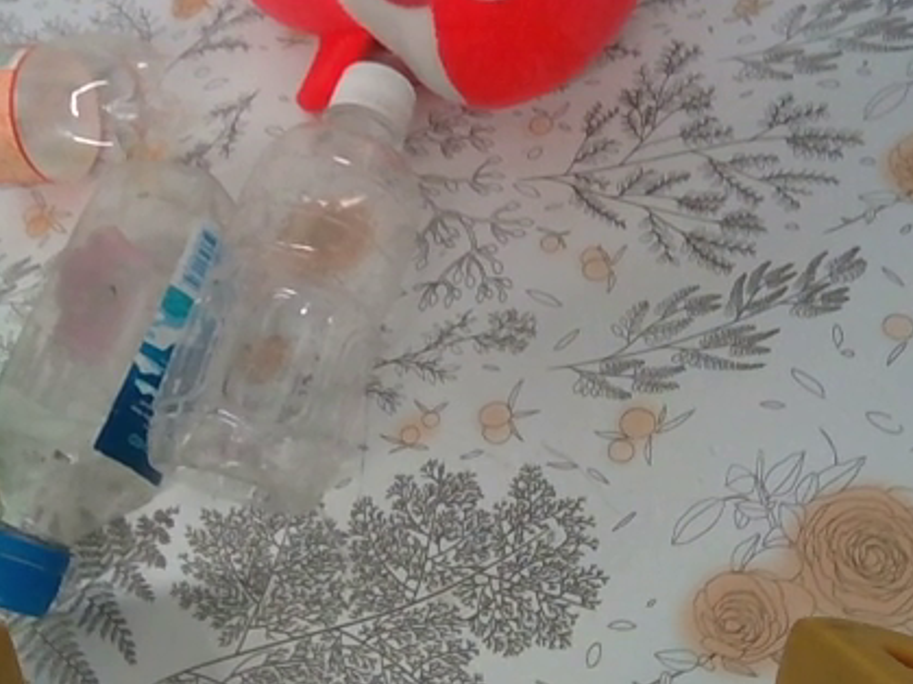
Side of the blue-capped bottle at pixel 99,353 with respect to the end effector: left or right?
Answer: left
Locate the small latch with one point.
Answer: I can't spot any small latch.
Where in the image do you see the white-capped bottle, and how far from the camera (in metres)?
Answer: 306,299, 0.27 m
